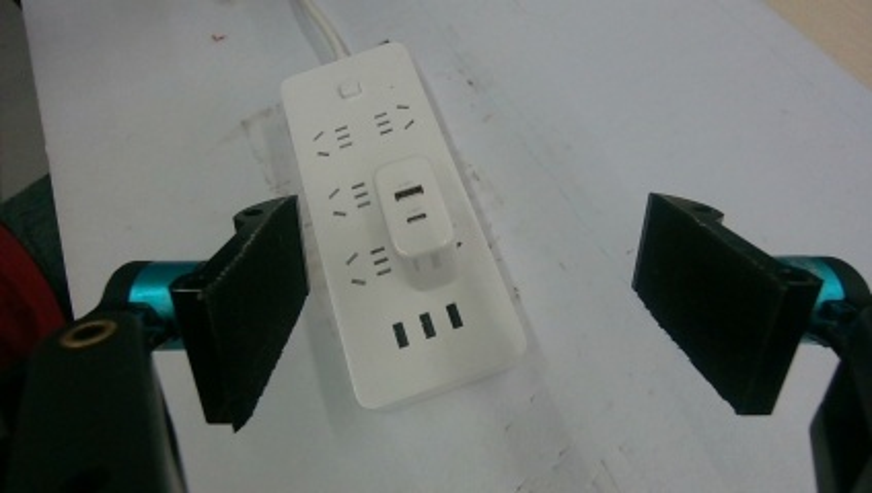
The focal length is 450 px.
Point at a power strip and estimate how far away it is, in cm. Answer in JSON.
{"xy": [430, 333], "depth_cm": 21.8}
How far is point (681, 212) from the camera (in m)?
0.093
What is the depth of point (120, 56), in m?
0.356
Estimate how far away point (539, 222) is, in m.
0.265
